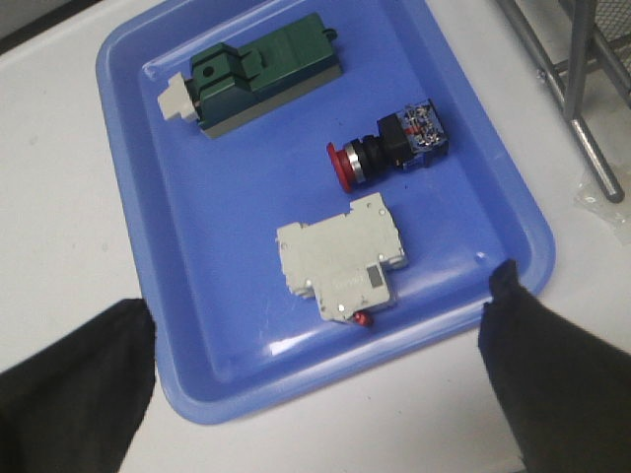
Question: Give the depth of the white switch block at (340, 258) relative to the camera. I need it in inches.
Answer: 11.9 in

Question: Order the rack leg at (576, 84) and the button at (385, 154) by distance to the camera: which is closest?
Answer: the rack leg

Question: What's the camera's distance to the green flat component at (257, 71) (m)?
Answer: 0.366 m

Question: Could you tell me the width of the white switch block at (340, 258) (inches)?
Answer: 3.0 in

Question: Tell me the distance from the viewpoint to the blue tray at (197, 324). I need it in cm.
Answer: 35.1 cm

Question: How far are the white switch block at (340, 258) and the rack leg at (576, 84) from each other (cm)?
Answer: 17.2 cm

